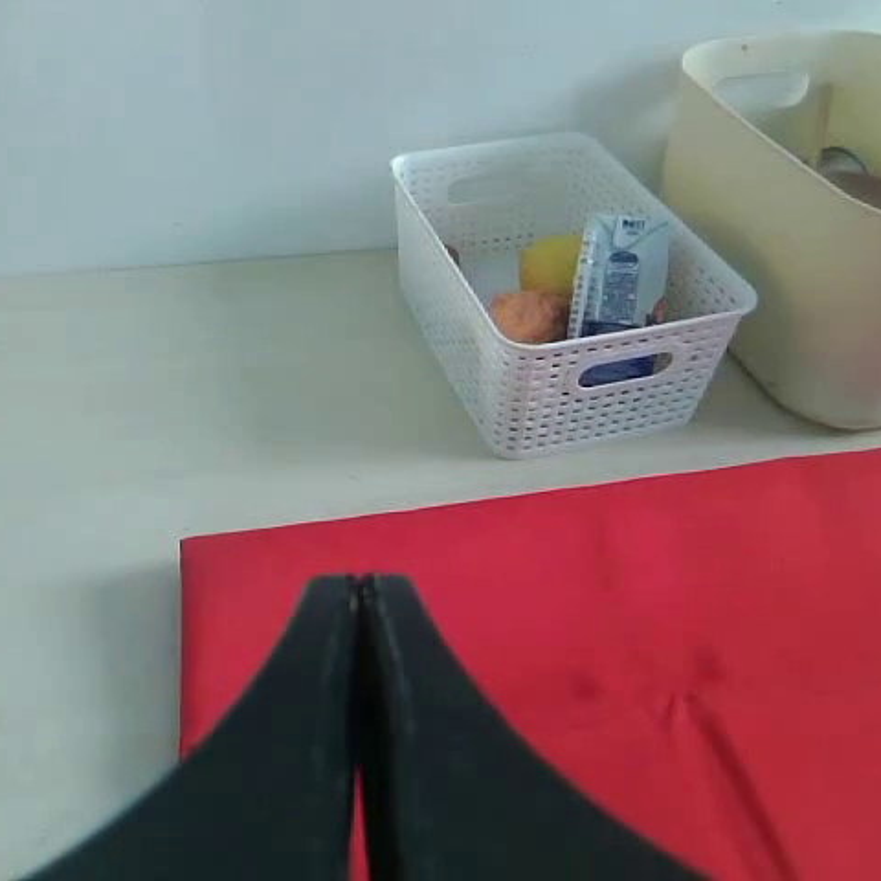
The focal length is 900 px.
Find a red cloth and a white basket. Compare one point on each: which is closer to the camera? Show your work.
Red cloth: pixel (716, 643), depth ≈ 41.2 cm
White basket: pixel (483, 200), depth ≈ 63.0 cm
Compare the depths: 41.2 < 63.0
Answer: red cloth
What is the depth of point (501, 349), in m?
0.45
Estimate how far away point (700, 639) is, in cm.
41.3
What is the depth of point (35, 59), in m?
0.55
